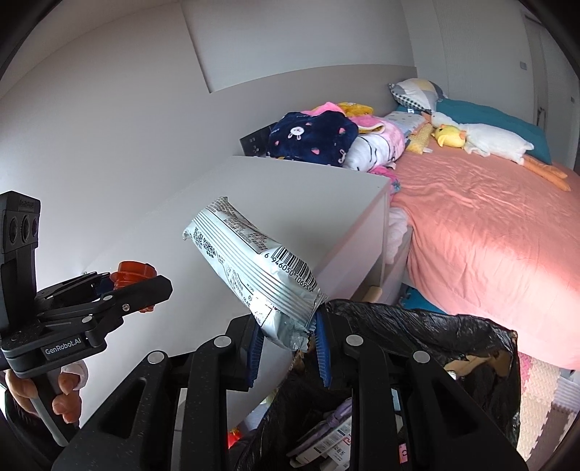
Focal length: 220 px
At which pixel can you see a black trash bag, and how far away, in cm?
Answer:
(435, 326), 24.4cm
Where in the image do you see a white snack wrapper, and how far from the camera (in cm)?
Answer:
(253, 261), 10.2cm
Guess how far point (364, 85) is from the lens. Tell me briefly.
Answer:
Measured from the camera, point (364, 85) is 102.4cm away.
